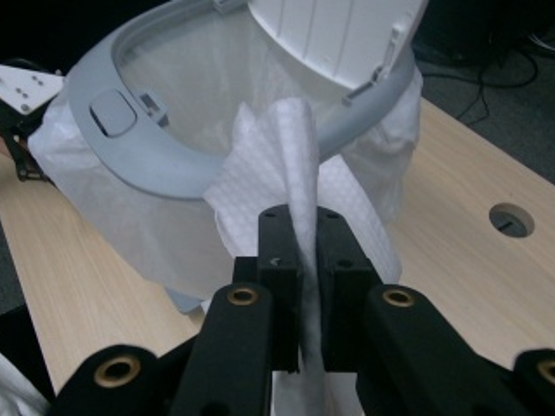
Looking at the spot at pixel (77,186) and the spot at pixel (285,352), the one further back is the spot at pixel (77,186).
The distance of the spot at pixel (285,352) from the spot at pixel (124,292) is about 15.1 inches.
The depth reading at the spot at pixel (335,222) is 3.9 inches.
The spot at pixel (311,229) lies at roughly 3.7 inches from the camera.
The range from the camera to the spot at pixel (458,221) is 17.8 inches.
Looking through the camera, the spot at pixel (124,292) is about 16.3 inches away.
